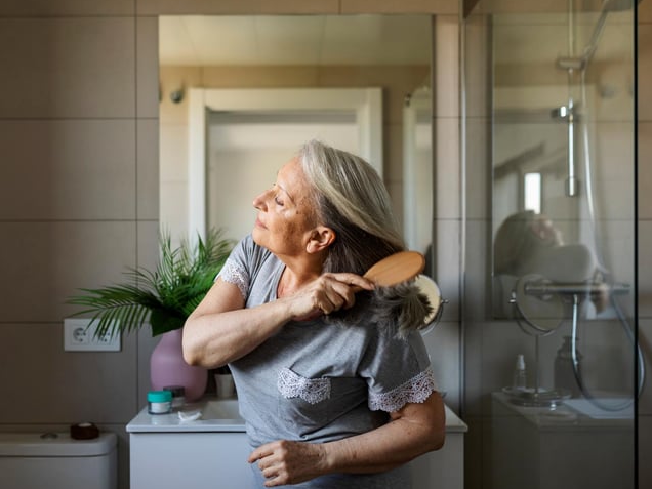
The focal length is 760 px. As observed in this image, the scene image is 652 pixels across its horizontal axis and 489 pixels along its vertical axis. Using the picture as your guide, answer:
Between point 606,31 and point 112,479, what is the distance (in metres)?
1.60

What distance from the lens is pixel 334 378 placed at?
1.33 metres

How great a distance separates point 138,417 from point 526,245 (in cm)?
98

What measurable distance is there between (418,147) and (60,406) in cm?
124

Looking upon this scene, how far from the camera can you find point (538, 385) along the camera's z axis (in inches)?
61.5

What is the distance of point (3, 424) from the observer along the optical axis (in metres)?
2.09

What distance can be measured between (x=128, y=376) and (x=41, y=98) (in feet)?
2.68

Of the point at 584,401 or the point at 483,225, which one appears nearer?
the point at 584,401

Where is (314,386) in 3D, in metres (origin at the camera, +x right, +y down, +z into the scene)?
(-0.02, 0.25, 1.32)

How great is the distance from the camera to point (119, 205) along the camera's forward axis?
2.10 meters

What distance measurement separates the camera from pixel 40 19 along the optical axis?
2080 mm

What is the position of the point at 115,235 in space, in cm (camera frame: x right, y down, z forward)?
(-59, -3, 210)

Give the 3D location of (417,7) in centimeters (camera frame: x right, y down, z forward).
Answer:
(26, -67, 212)

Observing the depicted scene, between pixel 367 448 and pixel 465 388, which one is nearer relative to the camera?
pixel 367 448

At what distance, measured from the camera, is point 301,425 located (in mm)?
1353

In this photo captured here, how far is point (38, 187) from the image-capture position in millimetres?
2091

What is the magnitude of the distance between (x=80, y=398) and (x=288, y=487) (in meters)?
0.93

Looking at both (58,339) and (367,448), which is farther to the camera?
(58,339)

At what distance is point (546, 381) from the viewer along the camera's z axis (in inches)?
59.5

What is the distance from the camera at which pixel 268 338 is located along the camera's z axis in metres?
1.31

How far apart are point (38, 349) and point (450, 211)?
48.1 inches
